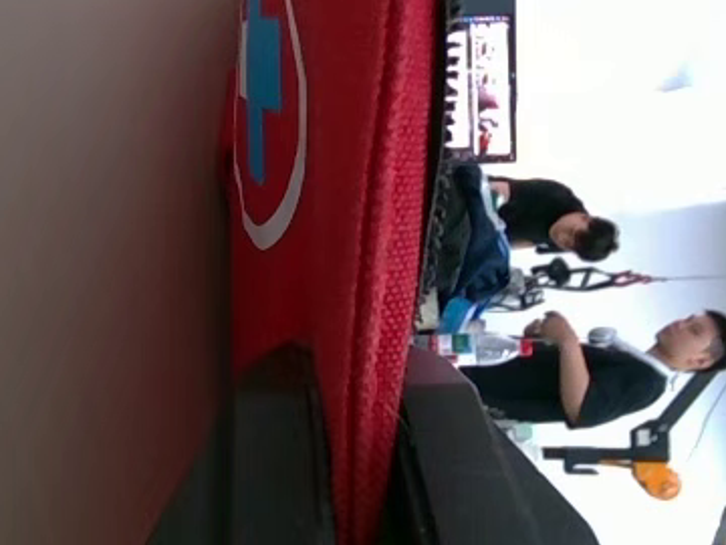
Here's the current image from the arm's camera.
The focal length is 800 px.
The picture puts the surface at x=364, y=342 at a depth of 6.6 centimetres.
Seen from the camera, the surface at x=341, y=426 lies at a depth of 6.6 centimetres.
From the viewpoint of this photo, the surface at x=301, y=103 is 9.6 centimetres away.
Taking the surface at x=394, y=479 as the reference, the surface at x=277, y=186 is farther away by 4.2 centimetres.
Judging by eye, the surface at x=412, y=251 is 6.5 centimetres from the camera.
